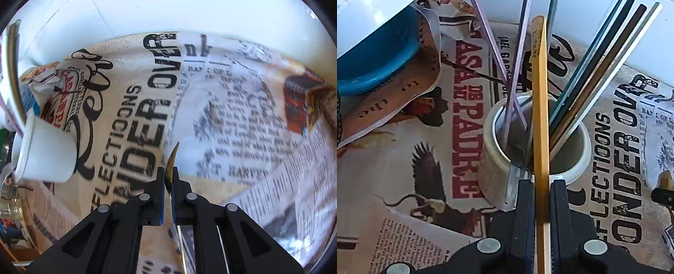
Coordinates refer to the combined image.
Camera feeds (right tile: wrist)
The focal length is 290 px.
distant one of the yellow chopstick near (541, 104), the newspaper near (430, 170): newspaper
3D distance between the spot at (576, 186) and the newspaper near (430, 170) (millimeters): 163
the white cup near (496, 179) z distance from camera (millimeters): 246
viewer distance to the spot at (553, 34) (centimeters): 36
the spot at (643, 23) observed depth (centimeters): 21
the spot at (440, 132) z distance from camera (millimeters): 328
